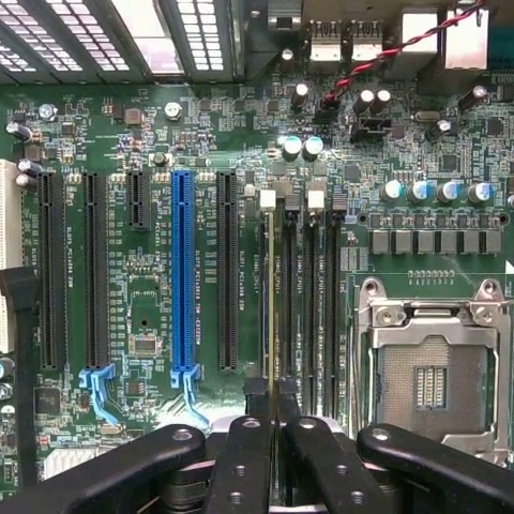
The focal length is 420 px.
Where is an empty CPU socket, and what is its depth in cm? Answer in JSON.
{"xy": [432, 369], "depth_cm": 19.7}
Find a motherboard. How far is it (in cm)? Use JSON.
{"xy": [146, 150], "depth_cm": 19.6}
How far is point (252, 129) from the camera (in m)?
0.196
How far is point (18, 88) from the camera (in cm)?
19.5
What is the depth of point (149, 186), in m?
0.194
